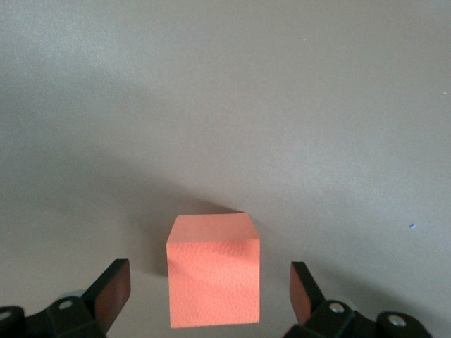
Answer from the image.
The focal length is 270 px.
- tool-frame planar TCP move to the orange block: right by 1 millimetre and up by 12 millimetres
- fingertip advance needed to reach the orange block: 11 millimetres
